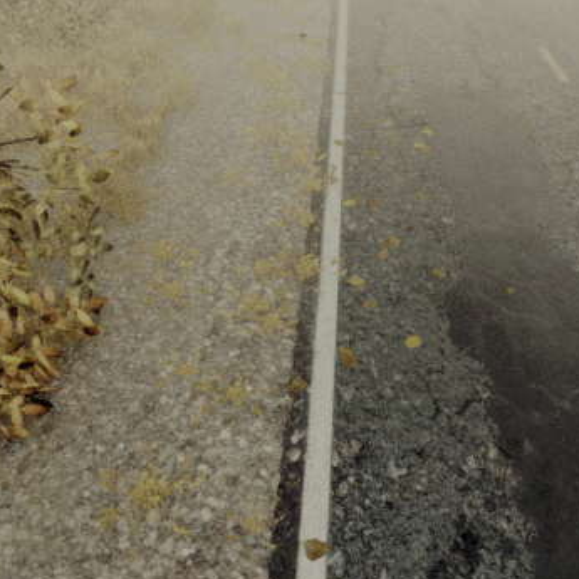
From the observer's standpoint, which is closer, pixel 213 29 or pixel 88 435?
pixel 88 435

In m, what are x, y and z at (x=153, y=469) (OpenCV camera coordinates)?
(-0.91, 1.19, 3.79)

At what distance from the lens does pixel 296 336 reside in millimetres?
4573

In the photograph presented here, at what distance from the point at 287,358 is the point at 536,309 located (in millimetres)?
2234

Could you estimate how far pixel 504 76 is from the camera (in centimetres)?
824

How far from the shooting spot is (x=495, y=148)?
662 centimetres

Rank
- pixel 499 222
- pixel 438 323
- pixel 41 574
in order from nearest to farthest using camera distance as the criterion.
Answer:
pixel 41 574 → pixel 438 323 → pixel 499 222

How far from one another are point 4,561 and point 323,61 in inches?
312

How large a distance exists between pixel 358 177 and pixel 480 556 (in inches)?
159

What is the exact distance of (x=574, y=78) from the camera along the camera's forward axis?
838 cm

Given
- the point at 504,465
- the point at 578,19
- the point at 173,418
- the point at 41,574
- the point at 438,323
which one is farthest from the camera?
the point at 578,19

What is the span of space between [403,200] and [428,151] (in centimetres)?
112

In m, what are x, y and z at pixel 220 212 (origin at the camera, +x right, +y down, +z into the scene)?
(-0.74, -0.86, 5.77)

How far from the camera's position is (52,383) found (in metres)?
4.19

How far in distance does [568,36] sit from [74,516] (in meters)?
11.2

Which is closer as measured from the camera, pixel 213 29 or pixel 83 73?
pixel 83 73

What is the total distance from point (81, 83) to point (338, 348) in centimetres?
548

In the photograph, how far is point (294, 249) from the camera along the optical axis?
5.36 m

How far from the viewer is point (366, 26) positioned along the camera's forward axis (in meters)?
9.68

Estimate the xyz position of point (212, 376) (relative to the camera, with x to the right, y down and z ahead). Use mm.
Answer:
(-599, 662, 4317)

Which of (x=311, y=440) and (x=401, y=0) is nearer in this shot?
(x=311, y=440)

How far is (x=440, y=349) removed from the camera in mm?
4366

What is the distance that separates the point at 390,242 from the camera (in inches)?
207
